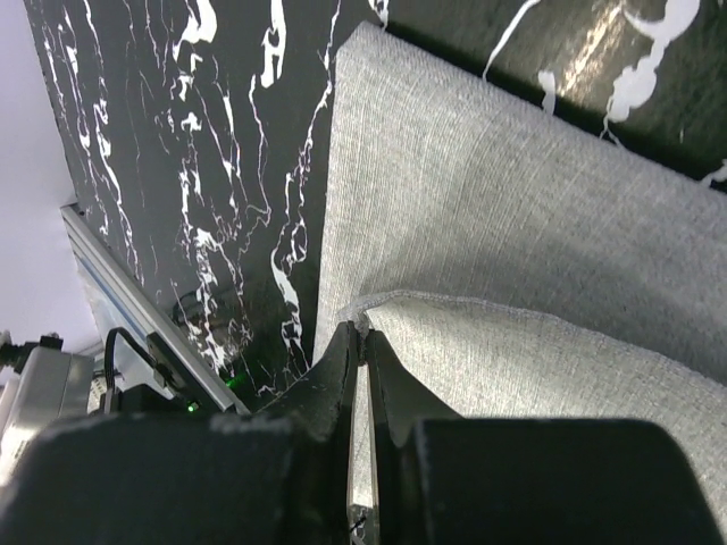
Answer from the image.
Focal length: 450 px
Question: 7cm — is point <683, 141> closer than that to the camera? Yes or no?
Answer: No.

Question: 5cm — is point <518, 137> closer than that to the camera? Yes or no?
Answer: No.

Question: 1cm — is point <189, 477> closer than that to the camera? Yes or no?
Answer: No.

Question: 40cm — is point <297, 370> closer than that to the camera? Yes or no?
Answer: Yes.

Question: 8cm — is point <685, 472> closer than that to the camera? Yes or no?
Answer: Yes.

Question: 30cm — is point <192, 24> closer than that to the camera? Yes or no?
Answer: Yes.

Question: For this image, determine the depth of point <625, 76>.
Answer: About 10.2cm from the camera.

